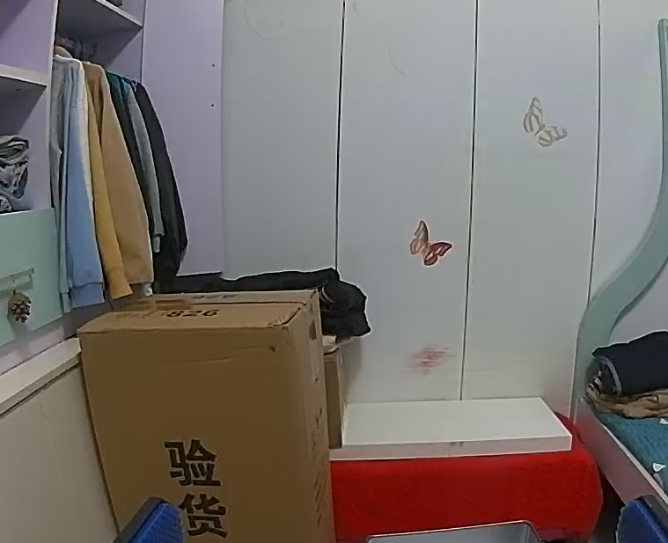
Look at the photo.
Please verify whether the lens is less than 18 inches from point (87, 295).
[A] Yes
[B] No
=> B
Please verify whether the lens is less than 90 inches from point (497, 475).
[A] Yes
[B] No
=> A
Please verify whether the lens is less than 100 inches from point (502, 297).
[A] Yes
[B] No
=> A
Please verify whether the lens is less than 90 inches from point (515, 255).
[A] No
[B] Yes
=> B
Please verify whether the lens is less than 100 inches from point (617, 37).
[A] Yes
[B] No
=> A
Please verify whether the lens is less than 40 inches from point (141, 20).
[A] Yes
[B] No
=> B
